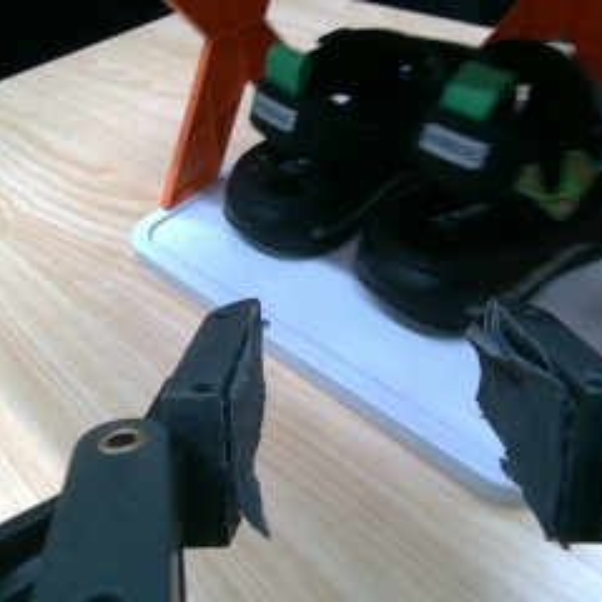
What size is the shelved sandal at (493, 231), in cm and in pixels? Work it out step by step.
Real size ~ 11.5 cm
Edges: (429, 327), (594, 84)
Size in the image = sqrt((594 - 429)**2 + (327 - 84)**2) = 294 px
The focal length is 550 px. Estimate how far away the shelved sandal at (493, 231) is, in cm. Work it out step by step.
Depth = focal length * real size / size in the image = 550 * 11.5 / 294 = 21.5 cm
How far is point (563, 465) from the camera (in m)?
0.074
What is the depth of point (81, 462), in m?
0.063
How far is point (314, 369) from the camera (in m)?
0.222
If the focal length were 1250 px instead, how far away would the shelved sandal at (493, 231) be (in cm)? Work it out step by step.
Depth = focal length * real size / size in the image = 1250 * 11.5 / 294 = 48.9 cm
